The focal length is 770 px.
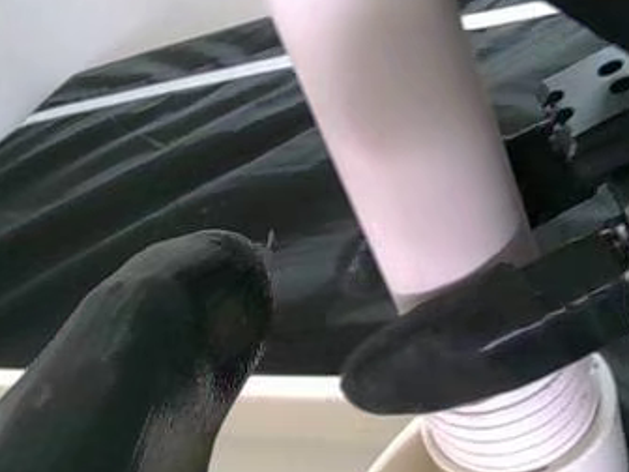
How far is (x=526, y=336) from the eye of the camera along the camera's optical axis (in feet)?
0.49

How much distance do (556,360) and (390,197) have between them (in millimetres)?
47

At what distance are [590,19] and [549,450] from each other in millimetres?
109

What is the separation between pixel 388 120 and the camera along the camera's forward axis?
151 mm

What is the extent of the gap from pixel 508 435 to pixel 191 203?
0.34m

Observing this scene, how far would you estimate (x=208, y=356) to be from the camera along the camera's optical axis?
0.08 meters

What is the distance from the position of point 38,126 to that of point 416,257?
69.0cm

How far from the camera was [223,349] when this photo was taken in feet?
0.29

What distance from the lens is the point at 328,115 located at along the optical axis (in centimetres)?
15.8

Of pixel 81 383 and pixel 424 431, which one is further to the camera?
pixel 424 431

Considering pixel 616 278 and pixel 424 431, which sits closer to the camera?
pixel 616 278

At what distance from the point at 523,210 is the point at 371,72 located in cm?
4.7

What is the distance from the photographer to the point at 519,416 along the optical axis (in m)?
0.18

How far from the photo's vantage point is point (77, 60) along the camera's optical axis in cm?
86.4

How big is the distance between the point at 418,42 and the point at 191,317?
0.09m

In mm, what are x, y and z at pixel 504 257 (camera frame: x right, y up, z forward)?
(41, -4, 159)

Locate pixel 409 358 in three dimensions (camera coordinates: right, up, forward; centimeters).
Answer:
(2.1, -2.6, 16.5)

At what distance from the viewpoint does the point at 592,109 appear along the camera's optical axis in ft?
0.51

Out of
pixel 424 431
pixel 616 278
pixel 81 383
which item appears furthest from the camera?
pixel 424 431

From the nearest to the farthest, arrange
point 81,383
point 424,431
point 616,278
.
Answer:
1. point 81,383
2. point 616,278
3. point 424,431

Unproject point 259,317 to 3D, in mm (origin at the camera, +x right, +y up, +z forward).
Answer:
(-7, -10, 99)

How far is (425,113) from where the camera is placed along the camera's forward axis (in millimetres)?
149
